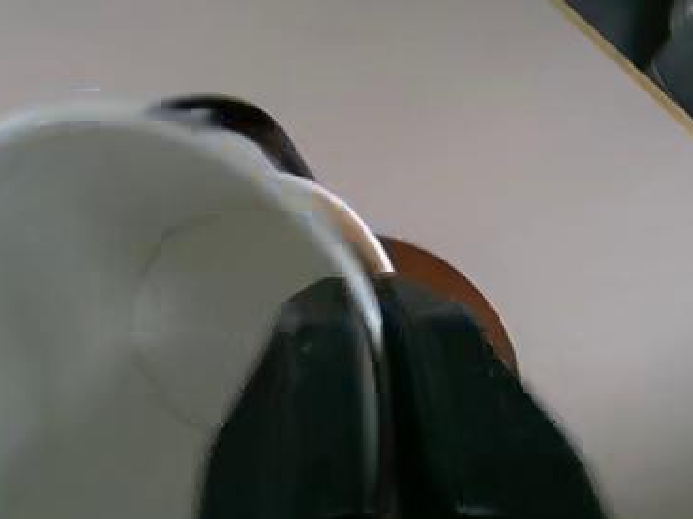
The range from the camera to the spot at pixel <412, 316> is 3 inches.
The depth of the spot at pixel <671, 291> is 9 inches.
From where the picture was taken, the spot at pixel <91, 389> is about 5 inches away.
From the viewpoint of this photo, the spot at pixel <629, 4> is 37 inches away.
In the real scene, the spot at pixel <412, 316> and the spot at pixel <584, 482> are separated by 1 inch, point to point.
